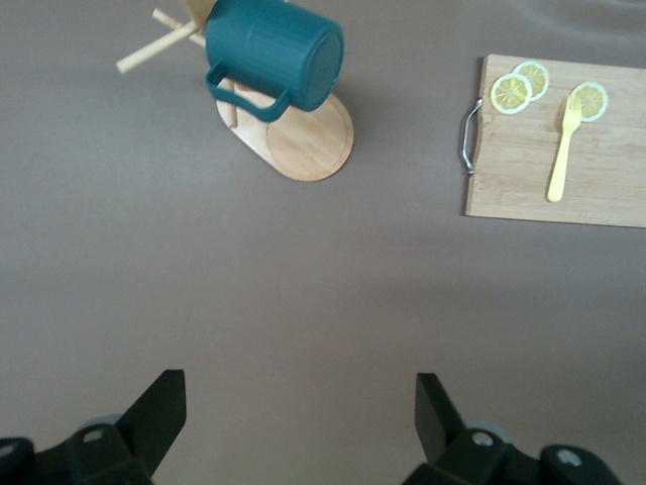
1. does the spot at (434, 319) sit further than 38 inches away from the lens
Nope.
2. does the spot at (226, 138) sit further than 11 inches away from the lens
Yep.
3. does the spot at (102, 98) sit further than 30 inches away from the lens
Nope.
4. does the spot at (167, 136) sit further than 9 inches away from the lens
Yep.
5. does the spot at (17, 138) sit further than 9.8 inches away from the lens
Yep.
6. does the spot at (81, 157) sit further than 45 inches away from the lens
Nope.
